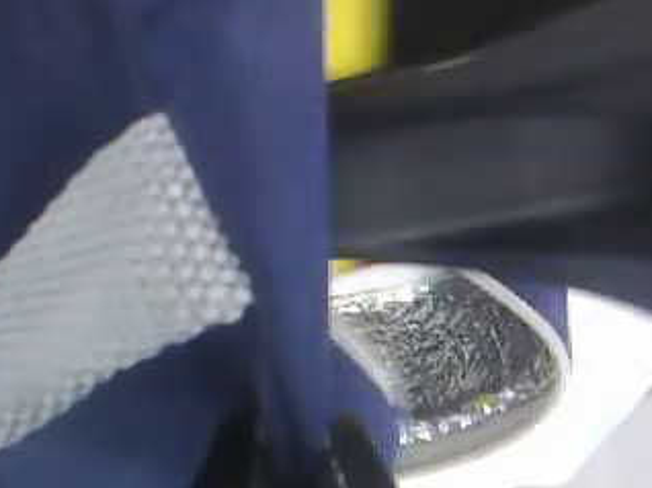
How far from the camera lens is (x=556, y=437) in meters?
0.54

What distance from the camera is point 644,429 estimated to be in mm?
1175

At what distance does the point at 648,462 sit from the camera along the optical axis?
120.5 cm

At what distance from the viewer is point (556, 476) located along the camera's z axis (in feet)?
1.77

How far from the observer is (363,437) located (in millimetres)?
111

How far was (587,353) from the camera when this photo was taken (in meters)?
0.57
